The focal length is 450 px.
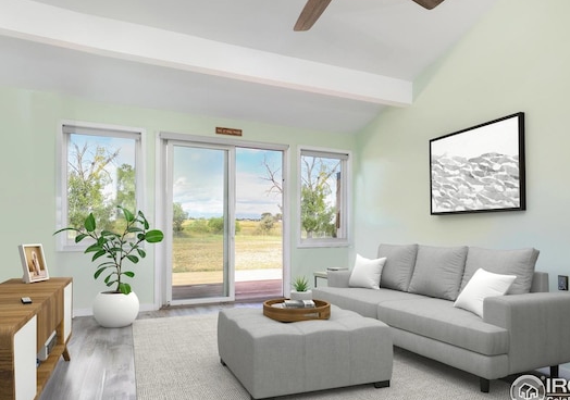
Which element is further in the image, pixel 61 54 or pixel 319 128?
pixel 319 128

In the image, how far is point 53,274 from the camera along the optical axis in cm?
487

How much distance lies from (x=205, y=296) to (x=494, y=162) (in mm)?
3767

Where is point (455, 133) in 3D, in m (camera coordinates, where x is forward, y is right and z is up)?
(4.52, 1.71, 0.67)

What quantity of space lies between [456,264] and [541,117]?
139 cm

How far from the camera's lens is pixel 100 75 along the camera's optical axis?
184 inches

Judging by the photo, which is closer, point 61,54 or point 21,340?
point 21,340

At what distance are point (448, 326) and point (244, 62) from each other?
2.98m

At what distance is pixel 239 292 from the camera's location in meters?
6.54

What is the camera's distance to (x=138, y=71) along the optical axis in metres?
4.70

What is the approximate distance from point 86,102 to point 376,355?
4.16 metres

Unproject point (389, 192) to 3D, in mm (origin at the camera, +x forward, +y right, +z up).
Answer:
(5711, 1331, 89)

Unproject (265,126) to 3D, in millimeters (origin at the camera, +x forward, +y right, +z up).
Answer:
(6128, -255, 991)

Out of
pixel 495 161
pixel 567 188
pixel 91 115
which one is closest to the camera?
pixel 567 188

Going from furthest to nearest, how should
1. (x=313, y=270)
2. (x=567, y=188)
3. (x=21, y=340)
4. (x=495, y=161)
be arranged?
1. (x=313, y=270)
2. (x=495, y=161)
3. (x=567, y=188)
4. (x=21, y=340)

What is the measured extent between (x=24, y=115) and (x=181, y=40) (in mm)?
1893

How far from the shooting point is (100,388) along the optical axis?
2.89 m

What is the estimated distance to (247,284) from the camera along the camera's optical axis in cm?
681

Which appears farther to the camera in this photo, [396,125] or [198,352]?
[396,125]

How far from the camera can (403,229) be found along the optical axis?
542cm

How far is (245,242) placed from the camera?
20.1 ft

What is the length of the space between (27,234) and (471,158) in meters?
4.45

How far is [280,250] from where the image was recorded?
250 inches
